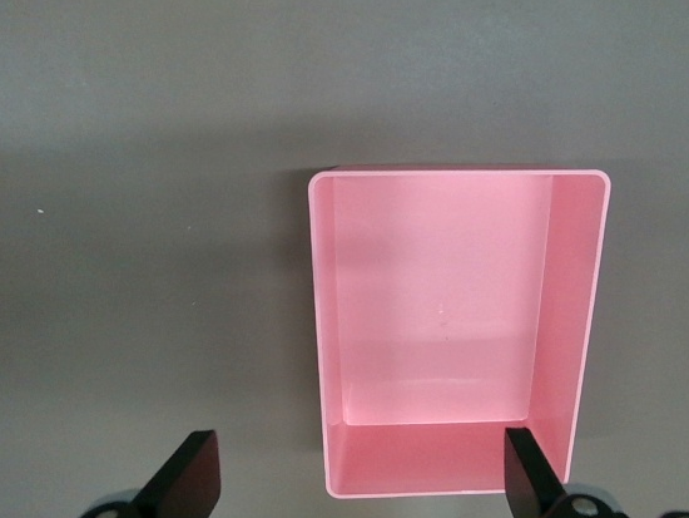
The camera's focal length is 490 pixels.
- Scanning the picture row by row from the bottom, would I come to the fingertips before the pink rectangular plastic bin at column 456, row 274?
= yes
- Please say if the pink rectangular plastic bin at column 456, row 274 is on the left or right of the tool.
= right
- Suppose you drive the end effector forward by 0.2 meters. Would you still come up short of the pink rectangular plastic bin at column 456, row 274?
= yes
